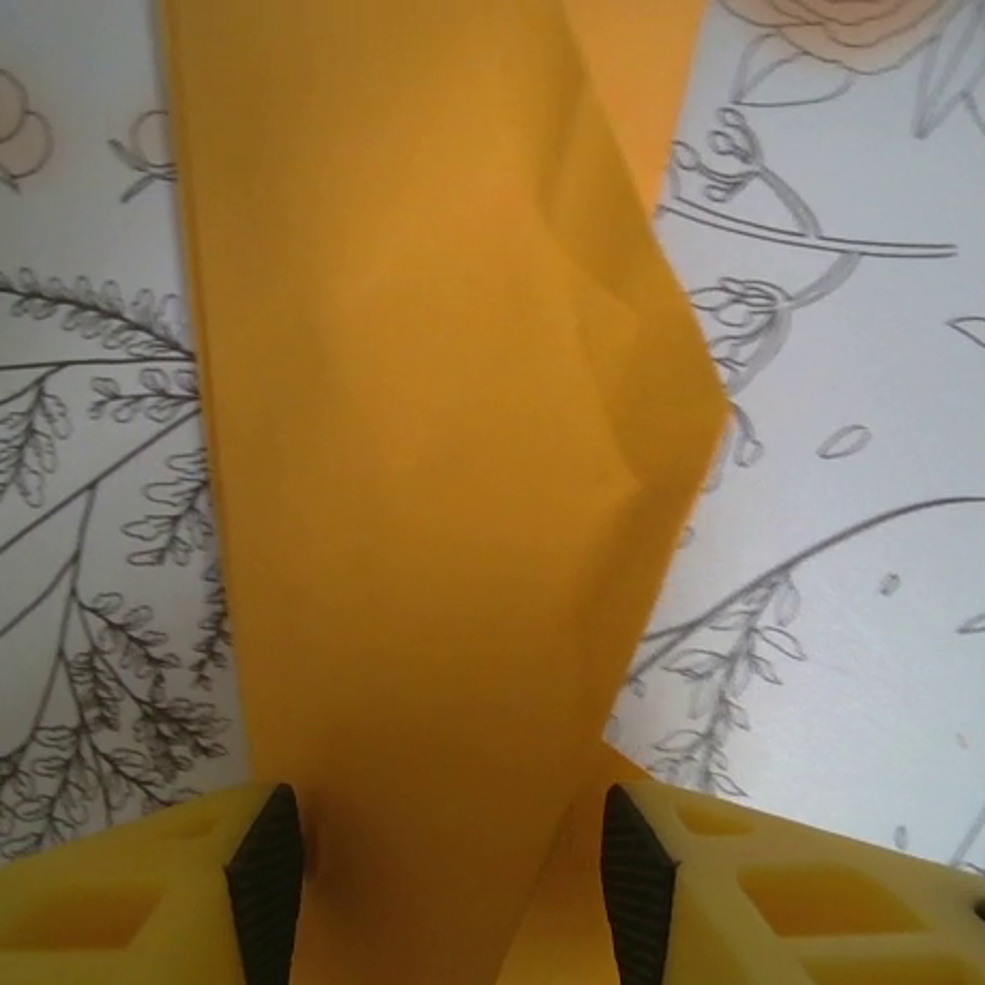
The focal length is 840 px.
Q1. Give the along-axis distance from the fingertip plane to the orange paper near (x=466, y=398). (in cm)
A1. 2.7 cm

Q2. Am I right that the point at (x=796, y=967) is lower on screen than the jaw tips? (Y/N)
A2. Y

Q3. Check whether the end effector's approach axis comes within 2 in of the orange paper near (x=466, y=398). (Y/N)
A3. Y

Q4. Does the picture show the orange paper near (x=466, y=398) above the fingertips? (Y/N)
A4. Y

